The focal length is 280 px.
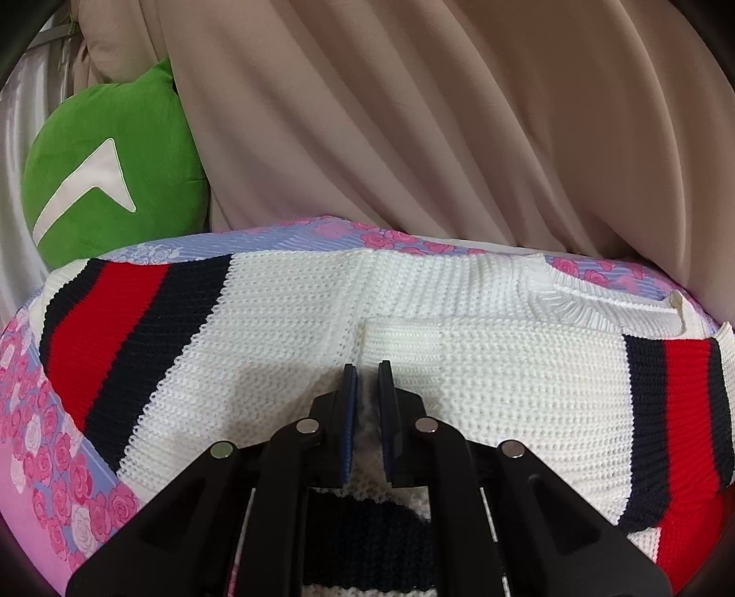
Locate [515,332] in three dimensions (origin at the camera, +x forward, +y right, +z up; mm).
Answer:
(137, 81, -17)

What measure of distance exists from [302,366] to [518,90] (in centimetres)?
23.3

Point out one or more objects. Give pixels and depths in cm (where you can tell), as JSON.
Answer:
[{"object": "green cushion", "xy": [106, 175]}, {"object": "floral bedsheet", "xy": [60, 459]}, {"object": "white knit sweater", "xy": [285, 322], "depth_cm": 14.6}]

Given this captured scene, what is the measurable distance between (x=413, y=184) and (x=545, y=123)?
132 millimetres

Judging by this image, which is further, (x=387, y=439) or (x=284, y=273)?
(x=284, y=273)

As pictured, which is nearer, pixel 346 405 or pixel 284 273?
pixel 346 405

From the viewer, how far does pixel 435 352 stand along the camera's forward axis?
0.435ft

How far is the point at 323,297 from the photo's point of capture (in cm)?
15.6

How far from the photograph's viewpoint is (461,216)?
0.249 meters

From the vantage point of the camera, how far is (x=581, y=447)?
0.315 ft

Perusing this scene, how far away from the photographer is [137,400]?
0.370 ft

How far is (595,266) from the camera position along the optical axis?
0.705 ft

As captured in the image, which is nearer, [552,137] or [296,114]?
[552,137]

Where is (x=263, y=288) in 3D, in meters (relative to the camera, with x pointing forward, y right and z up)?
(0.161, -0.062, 0.008)

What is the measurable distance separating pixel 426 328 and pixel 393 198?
15.6 cm

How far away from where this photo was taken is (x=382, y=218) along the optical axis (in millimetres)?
270

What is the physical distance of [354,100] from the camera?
18.5 cm

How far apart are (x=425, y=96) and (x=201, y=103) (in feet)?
0.695
